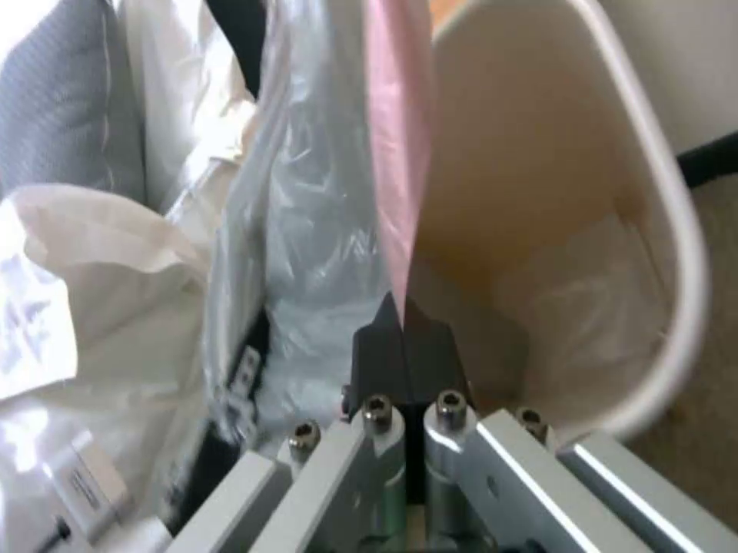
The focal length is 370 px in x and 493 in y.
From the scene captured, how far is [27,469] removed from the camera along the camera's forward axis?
1.141ft

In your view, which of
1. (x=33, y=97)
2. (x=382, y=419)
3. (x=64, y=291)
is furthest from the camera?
(x=33, y=97)

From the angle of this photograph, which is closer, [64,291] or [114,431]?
[64,291]

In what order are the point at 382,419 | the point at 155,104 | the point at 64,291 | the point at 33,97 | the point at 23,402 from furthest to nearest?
1. the point at 155,104
2. the point at 33,97
3. the point at 23,402
4. the point at 64,291
5. the point at 382,419

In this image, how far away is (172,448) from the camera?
41.8 cm

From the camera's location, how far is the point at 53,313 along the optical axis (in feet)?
1.024

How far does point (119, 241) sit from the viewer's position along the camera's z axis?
376 mm

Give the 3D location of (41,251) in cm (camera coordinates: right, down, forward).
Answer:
(-27.2, -1.6, 30.5)

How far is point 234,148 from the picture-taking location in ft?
1.973

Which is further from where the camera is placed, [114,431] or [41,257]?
[114,431]

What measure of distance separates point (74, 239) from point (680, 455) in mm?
710

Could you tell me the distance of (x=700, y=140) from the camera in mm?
610

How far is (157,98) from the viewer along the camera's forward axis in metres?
0.635

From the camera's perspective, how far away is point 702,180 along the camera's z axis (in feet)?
2.060

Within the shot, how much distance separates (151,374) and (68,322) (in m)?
0.129

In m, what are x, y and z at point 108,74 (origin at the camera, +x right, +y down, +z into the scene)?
(-0.404, -0.235, 0.569)

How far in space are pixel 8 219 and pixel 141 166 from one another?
355 millimetres

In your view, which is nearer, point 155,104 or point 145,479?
point 145,479

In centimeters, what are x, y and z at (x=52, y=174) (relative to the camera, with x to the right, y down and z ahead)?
(-45.0, -10.9, 52.2)

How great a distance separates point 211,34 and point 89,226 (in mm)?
409

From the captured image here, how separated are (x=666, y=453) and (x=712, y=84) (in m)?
0.420

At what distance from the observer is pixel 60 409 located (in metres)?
0.370

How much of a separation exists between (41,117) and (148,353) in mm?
342
